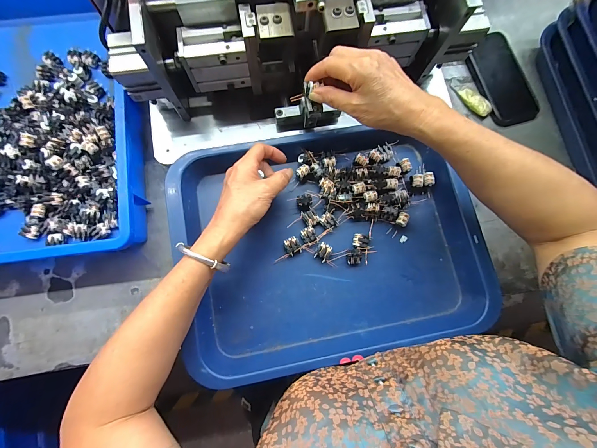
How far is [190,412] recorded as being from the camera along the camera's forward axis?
104.6 centimetres

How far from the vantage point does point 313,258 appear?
36.9 cm

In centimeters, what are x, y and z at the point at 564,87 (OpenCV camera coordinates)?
(41.8, -21.4, 42.7)

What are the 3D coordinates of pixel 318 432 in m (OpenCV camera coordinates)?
(0.015, 0.157, 0.204)

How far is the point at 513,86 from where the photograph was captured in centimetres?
45.7

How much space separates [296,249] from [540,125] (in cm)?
48.5

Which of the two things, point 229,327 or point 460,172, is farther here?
point 229,327

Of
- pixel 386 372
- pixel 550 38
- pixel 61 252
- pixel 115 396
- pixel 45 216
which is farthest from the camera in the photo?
pixel 550 38

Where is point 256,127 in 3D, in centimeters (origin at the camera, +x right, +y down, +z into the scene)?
(-6.2, -14.2, 40.1)

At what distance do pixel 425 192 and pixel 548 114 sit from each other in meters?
0.28

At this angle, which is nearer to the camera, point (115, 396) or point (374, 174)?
point (115, 396)

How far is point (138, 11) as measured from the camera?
0.26m

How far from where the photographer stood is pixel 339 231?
0.38 m

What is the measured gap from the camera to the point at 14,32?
0.44 meters

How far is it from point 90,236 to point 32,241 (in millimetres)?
87

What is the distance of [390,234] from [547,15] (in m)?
0.52

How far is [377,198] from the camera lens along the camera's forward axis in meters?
0.37

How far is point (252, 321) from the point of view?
1.161ft

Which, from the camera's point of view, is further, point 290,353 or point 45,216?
point 45,216

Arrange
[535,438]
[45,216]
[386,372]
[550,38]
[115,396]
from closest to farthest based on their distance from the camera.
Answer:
[535,438], [115,396], [386,372], [45,216], [550,38]

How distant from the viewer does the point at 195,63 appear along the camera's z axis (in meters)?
0.30

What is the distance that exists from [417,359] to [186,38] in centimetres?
40.5

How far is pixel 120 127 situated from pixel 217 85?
0.438ft
